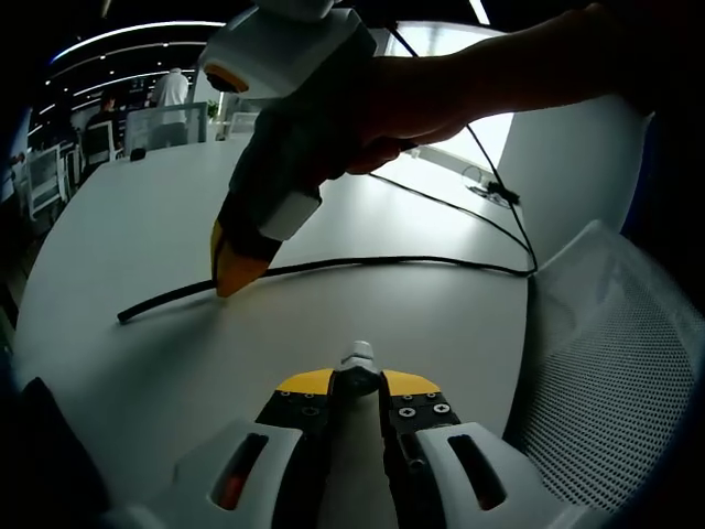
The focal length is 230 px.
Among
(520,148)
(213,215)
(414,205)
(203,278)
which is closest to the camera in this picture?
(203,278)

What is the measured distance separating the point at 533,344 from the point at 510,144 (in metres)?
2.431

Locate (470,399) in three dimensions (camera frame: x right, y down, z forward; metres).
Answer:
(0.077, 0.089, 0.125)

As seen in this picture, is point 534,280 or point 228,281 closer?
point 228,281

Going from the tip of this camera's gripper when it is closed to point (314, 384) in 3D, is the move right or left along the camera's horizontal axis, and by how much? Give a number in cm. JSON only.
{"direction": "left", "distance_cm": 2.1}

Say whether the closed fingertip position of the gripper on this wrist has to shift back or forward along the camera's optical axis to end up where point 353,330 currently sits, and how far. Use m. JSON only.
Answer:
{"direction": "forward", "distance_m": 0.044}

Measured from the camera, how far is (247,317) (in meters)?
0.143

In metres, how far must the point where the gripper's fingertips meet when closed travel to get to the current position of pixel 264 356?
0.059

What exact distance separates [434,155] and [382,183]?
7.400 ft

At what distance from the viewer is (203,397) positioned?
9.0 centimetres

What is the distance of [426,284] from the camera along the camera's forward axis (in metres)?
0.227

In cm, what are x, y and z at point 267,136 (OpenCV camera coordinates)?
(-4.9, -7.2, 10.7)

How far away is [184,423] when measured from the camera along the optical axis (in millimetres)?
73

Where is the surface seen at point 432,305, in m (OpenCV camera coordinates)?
(0.068, 0.035, 0.201)

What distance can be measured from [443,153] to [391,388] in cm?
274.9

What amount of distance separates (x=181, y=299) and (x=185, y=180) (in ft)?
1.102

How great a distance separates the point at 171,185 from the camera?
301 mm

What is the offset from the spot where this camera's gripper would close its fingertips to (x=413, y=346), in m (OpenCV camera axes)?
(0.037, -0.002, 0.042)

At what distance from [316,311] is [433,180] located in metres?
0.887

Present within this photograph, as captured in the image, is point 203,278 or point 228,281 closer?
point 228,281

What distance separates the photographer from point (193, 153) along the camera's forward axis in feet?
1.753

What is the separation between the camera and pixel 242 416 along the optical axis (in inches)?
3.55

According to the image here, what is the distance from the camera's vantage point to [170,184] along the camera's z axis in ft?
0.999

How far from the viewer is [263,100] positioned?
8.4cm

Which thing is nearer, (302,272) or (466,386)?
(466,386)

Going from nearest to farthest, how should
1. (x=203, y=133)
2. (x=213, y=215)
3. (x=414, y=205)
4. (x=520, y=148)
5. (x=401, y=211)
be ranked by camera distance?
1. (x=213, y=215)
2. (x=401, y=211)
3. (x=414, y=205)
4. (x=203, y=133)
5. (x=520, y=148)

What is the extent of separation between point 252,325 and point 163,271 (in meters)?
0.104
